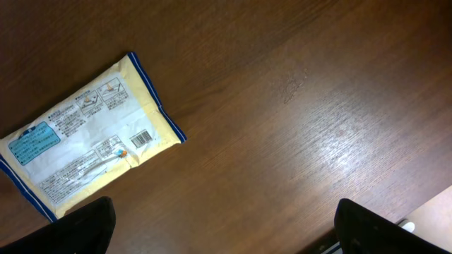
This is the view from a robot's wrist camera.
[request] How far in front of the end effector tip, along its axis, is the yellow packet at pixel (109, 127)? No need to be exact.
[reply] Approx. 20 cm
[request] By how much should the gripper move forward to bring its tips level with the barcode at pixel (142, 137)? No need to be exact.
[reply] Approx. 20 cm
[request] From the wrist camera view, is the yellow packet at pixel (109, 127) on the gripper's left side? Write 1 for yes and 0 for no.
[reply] 1
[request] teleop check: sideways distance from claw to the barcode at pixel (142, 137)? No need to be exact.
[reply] 11 cm left
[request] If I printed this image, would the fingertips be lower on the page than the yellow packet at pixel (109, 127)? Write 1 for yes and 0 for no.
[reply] 1
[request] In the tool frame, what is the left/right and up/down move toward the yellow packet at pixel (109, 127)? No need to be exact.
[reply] 15 cm left, then 6 cm down
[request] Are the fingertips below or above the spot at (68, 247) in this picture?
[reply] Above
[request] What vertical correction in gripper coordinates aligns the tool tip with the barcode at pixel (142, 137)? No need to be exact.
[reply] 7 cm down
